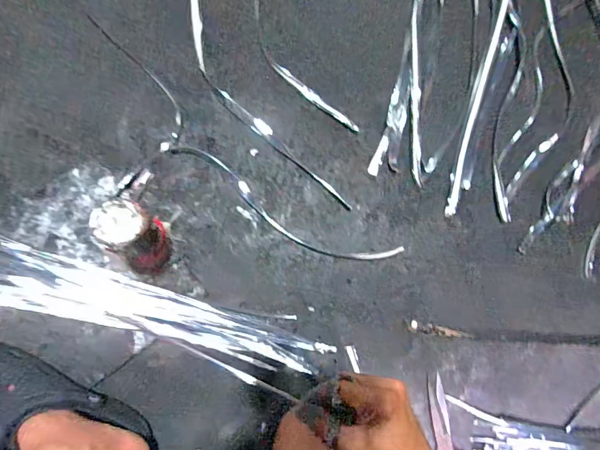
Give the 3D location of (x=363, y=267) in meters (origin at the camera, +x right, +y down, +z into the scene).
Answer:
(0.102, 0.070, 0.605)

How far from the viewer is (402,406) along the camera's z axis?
0.326m

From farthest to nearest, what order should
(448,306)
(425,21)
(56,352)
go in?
(425,21) > (448,306) > (56,352)

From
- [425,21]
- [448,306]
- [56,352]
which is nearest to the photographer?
[56,352]

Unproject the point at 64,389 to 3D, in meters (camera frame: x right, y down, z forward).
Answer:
(-0.305, 0.217, 0.516)

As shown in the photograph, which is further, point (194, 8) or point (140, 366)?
point (194, 8)

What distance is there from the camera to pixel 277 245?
1.942 feet

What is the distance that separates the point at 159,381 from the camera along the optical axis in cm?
54.6

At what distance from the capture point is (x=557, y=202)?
1.997ft

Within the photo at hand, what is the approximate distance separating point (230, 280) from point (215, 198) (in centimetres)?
12.4

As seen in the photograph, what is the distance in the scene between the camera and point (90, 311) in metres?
0.529

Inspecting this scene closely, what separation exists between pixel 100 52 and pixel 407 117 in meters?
0.462

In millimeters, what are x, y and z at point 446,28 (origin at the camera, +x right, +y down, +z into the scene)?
(253, -332, 669)

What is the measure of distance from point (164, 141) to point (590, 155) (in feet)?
2.294

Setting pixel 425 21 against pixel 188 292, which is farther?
pixel 425 21

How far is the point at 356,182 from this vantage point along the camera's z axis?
2.028 ft

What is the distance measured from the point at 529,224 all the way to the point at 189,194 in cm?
53.9

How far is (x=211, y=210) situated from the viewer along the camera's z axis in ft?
1.929

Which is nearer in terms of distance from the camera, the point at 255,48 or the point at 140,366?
the point at 140,366

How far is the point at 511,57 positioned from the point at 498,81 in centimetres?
5.1

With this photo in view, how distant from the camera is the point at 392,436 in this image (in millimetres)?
313

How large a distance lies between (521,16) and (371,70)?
11.79 inches

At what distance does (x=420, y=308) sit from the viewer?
0.597 meters
